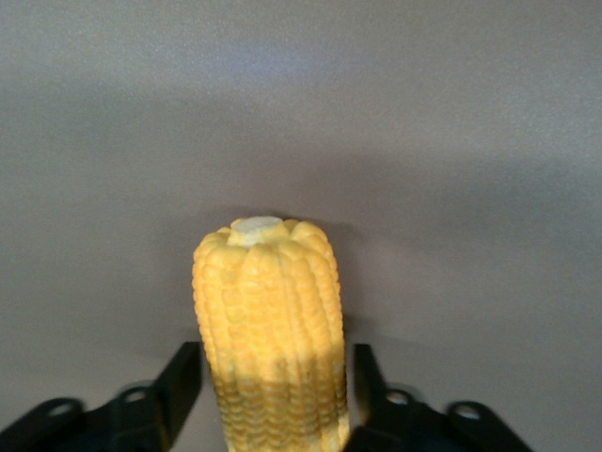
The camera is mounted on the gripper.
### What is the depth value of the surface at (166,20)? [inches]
5.0

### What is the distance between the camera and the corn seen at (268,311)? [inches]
4.2

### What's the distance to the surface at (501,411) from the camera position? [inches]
6.3

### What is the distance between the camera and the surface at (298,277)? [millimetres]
109

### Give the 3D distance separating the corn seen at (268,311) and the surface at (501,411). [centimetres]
12.6

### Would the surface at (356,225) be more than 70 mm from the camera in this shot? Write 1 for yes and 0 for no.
1

